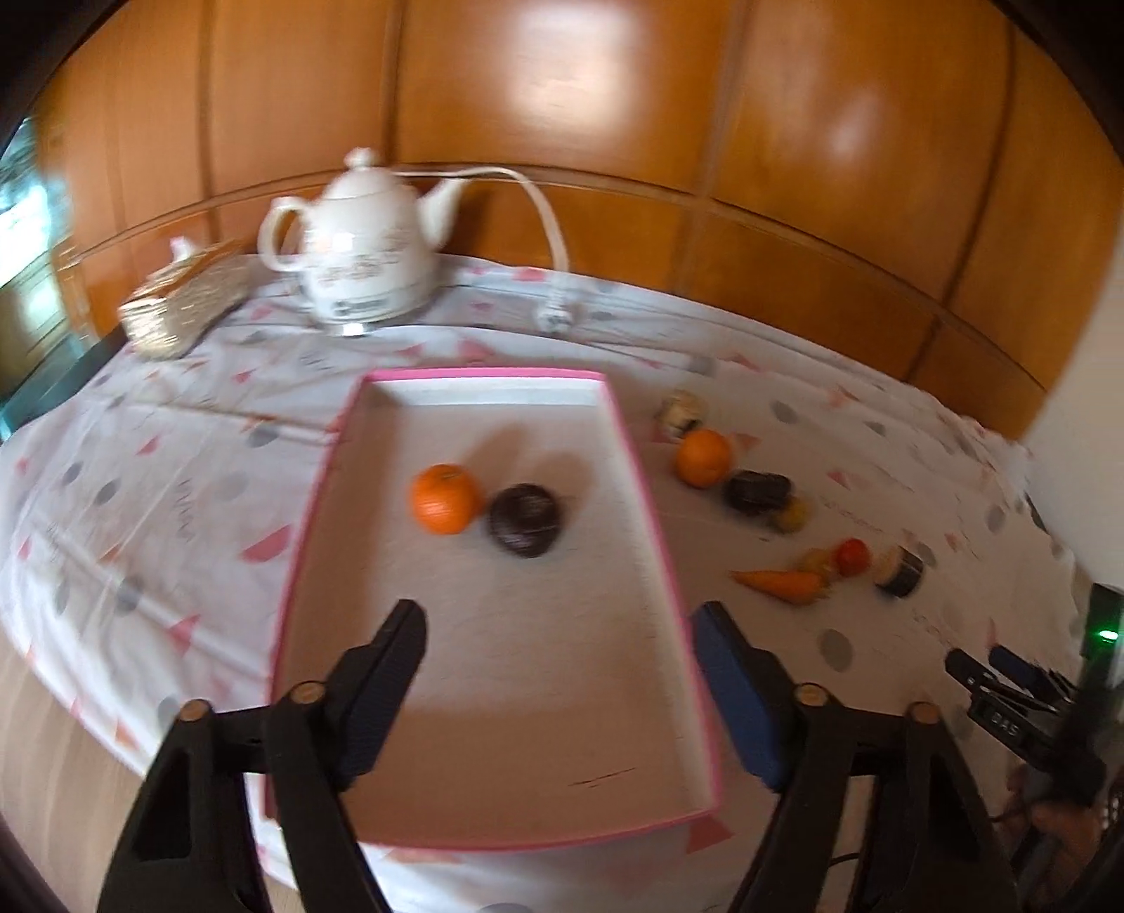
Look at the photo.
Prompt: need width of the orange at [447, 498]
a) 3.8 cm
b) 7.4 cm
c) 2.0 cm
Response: a

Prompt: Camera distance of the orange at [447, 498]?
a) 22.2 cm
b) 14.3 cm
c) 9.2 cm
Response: a

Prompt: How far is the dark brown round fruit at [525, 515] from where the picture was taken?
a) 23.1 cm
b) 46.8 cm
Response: a

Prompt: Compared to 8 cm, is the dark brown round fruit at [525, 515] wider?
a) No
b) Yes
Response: a

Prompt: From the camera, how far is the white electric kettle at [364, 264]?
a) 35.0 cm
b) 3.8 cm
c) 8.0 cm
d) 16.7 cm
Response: a

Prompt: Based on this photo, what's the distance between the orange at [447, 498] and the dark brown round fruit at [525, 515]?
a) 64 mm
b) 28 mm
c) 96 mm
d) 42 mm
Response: d

